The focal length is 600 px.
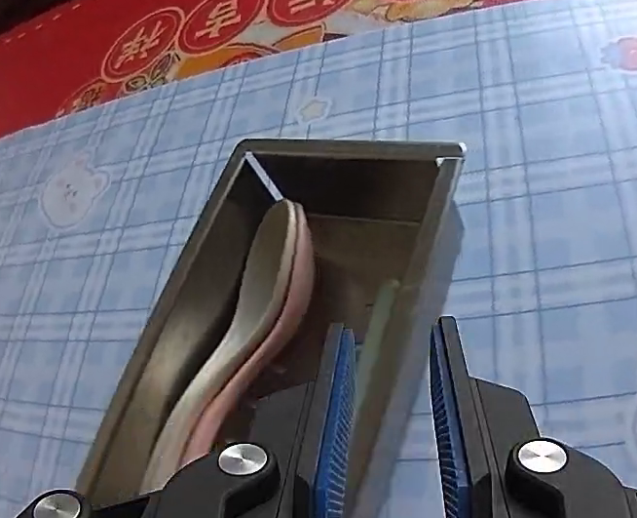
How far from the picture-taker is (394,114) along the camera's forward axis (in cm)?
27.8

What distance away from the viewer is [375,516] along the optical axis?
0.581 ft

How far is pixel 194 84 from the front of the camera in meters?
0.36

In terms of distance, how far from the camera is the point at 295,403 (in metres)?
0.10

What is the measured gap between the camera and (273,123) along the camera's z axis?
0.31m

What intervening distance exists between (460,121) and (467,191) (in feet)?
0.13

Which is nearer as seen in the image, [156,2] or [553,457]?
[553,457]

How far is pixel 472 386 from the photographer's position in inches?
3.87

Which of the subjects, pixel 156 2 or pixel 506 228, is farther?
pixel 156 2

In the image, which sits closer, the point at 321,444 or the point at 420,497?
the point at 321,444

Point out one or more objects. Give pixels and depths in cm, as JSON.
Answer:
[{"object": "pink spoon", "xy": [295, 304], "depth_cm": 21.4}, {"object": "beige spoon", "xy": [242, 324], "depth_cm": 21.9}, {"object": "steel utensil tray", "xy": [203, 265], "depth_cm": 22.4}]

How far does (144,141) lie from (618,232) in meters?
0.27

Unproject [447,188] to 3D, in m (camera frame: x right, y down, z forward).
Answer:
(0.041, -0.022, 0.190)

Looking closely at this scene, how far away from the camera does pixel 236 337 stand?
21.7 centimetres

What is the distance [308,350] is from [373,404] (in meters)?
0.07

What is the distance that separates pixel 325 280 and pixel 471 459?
16.2cm

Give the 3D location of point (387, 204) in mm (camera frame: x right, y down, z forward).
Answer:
(26, -21, 232)

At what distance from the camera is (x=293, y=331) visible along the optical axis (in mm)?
215
